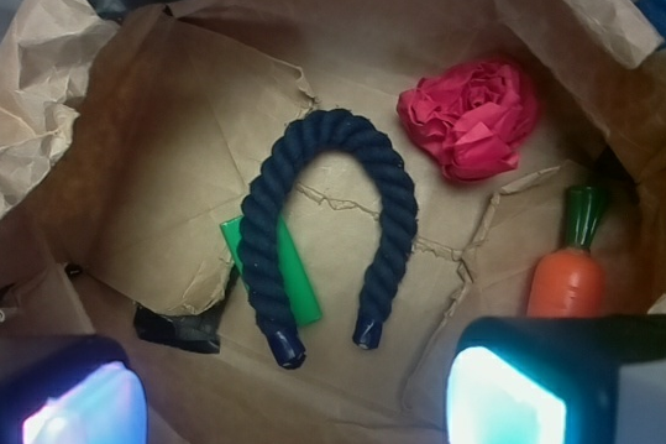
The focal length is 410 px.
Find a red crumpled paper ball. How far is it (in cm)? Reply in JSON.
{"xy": [468, 119], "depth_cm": 15.7}
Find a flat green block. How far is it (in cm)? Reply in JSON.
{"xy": [294, 278], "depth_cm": 19.9}
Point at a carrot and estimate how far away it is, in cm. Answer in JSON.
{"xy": [567, 276], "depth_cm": 17.9}
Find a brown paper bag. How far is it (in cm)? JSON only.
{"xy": [47, 136], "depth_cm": 12.9}
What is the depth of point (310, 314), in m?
0.200
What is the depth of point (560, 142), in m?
0.195
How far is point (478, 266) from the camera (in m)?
0.202
